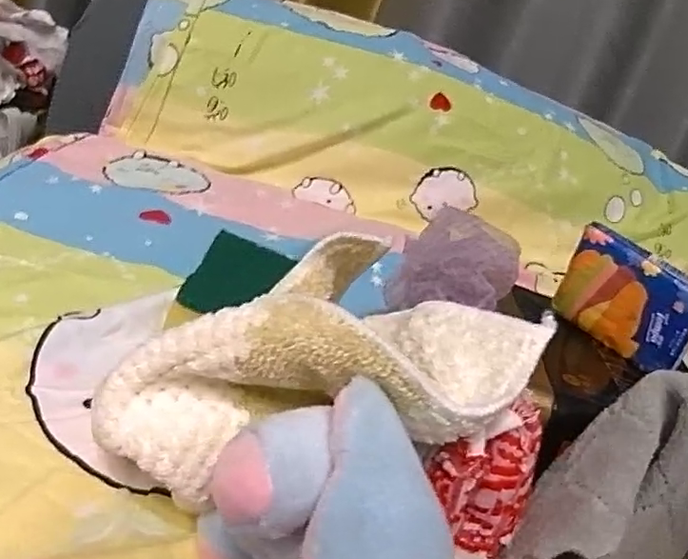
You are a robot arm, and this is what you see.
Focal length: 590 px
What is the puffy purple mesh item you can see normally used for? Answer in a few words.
Washing the body

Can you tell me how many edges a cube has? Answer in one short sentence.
A cube has twelve edges.

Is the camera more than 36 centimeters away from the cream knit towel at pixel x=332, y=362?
No

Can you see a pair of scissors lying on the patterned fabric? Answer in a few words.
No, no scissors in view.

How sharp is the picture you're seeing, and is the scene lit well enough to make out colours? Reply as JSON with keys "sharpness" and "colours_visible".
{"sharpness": "slightly soft", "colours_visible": true}

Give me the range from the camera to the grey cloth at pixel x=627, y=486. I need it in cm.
17.5 centimeters

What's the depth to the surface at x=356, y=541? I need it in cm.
12.9 centimeters

